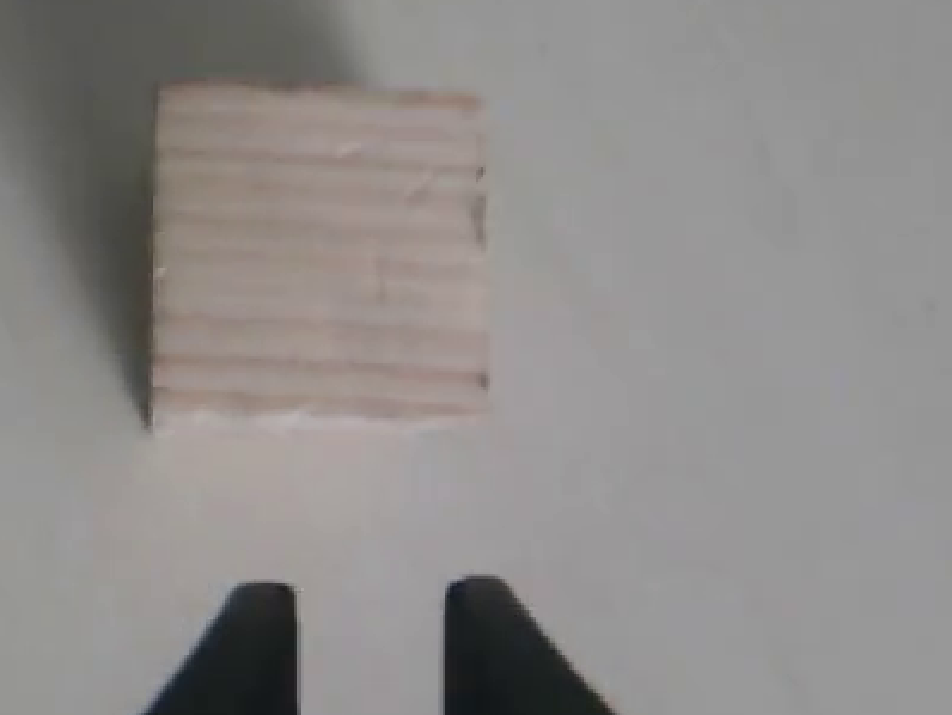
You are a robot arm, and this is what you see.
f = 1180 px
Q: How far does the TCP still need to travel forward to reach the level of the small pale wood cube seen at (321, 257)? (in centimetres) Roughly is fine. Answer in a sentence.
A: The approach-axis offset between the TCP and the small pale wood cube seen at (321, 257) is 7 centimetres.
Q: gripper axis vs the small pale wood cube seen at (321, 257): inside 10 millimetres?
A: no
